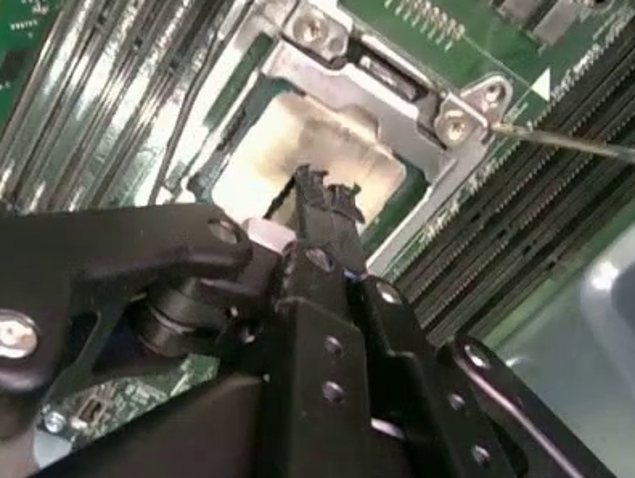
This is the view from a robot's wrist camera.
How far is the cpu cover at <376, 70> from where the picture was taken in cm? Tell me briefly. Along the camera's viewing axis, the cpu cover at <376, 70> is 16.5 cm out.
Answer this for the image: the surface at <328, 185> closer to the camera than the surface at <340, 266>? No
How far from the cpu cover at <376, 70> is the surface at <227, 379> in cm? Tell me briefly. The straight-line distance between the surface at <227, 379> and the cpu cover at <376, 70> is 10.4 cm.
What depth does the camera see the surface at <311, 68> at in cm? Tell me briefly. The surface at <311, 68> sits 16.1 cm from the camera.
